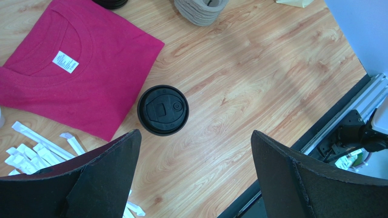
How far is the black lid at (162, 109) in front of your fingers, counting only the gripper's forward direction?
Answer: 0.131 meters
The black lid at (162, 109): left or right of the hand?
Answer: left
